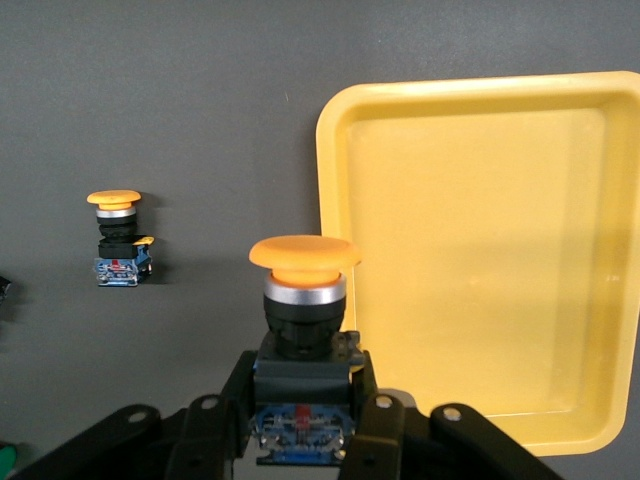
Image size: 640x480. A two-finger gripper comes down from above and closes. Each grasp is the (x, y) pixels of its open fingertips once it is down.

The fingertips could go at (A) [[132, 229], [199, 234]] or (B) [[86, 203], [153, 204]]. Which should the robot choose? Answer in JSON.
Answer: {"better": "B", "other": "finger_hits_object"}

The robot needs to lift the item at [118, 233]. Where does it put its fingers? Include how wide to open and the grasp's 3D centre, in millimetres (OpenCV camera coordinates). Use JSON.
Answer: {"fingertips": [[128, 184], [145, 284]], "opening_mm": 90, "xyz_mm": [-163, -5, 339]}

